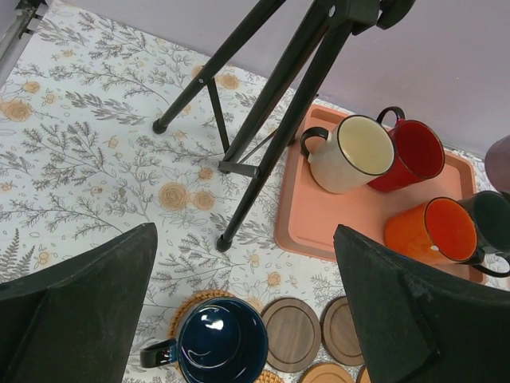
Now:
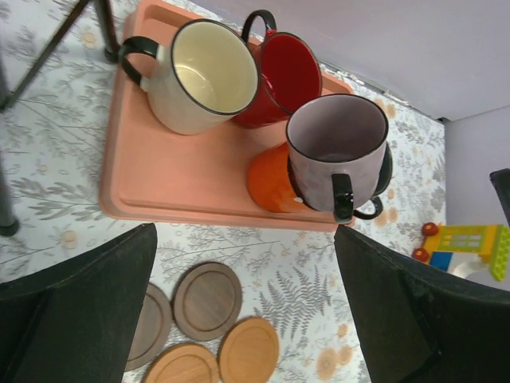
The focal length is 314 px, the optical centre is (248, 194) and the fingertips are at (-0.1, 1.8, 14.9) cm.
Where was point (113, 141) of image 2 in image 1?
[289, 194]
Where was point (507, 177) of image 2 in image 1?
out of view
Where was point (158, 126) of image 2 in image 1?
[316, 186]
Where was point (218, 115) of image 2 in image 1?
[367, 175]
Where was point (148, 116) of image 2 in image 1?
[310, 179]
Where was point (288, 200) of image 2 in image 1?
[425, 248]
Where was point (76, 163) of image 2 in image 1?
[262, 208]
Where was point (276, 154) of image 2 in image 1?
[413, 212]
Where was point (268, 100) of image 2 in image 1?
[403, 167]
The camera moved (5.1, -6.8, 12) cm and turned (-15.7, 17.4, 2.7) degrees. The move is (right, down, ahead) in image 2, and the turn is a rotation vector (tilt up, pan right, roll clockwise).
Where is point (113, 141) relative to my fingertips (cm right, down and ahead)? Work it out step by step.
In image 1: (289, 194)
Lens distortion: small
Corrected for the turn = (289, 194) rotated by (15.7, -17.4, -2.7) degrees = (190, 105)
Parallax in x = 190 - 113 = 77 px
Pixels from centre = 190 - 248 = -58 px
Depth = (focal length * move right - pixels from centre * move ahead) / parallax = (314 * 5.1 - (-58) * 12) / 77 = (1601.4 - (-696)) / 77 = 2297.4 / 77 = 29.8 cm
Right of the camera ~ -13.0 cm
Down from the camera ~ -5.1 cm
Offset = (right, down, depth) - fingertips = (-13.0, -5.1, 29.8) - (-0.1, 1.8, 14.9) = (-12.9, -6.9, 14.9) cm
Is that point where the fingertips would close? no
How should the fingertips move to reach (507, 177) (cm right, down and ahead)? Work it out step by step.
In image 1: out of view, so can't triangulate
Estimated depth ~ 21.0 cm
Right of the camera ~ 17.6 cm
Down from the camera ~ -1.1 cm
Offset = (right, down, depth) - fingertips = (17.6, -1.1, 21.0) - (-0.1, 1.8, 14.9) = (17.7, -2.9, 6.1) cm
Is that point where the fingertips would close? no
